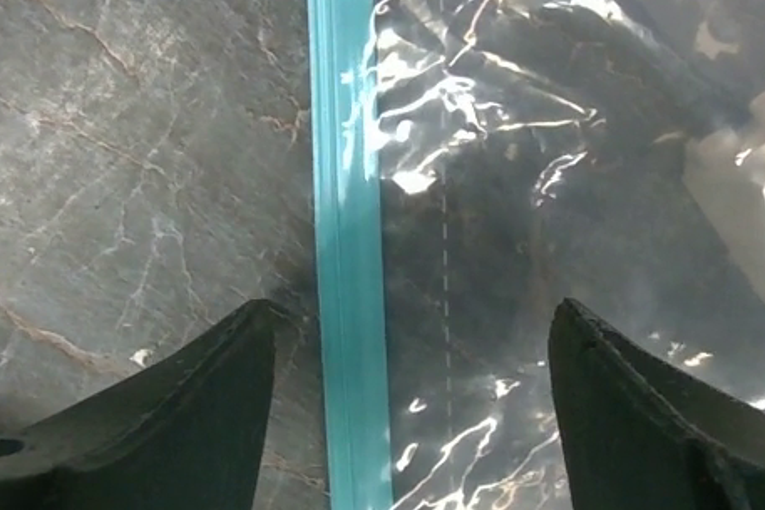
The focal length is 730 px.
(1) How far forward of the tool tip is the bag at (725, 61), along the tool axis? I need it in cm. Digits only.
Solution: 5.1
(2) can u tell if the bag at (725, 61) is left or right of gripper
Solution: right
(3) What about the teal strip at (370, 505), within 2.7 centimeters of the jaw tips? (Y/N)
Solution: N.
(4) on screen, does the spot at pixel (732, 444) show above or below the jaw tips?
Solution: Below.
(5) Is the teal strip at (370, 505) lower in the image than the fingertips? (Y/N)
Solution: Y.
